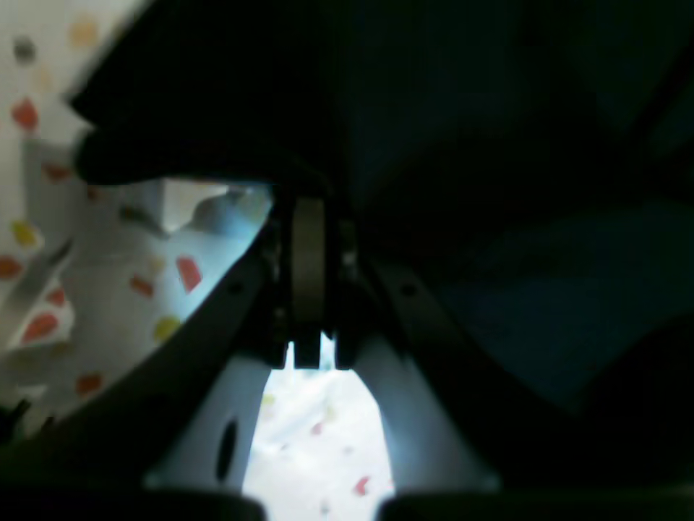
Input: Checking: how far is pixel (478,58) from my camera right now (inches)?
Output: 5.3 in
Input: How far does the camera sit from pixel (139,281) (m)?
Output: 0.142 m
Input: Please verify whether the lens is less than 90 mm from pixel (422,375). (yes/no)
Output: Yes
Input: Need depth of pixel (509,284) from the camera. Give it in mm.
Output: 159 mm
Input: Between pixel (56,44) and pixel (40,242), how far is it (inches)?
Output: 2.6 in
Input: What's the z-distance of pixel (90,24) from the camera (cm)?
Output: 11.8 cm
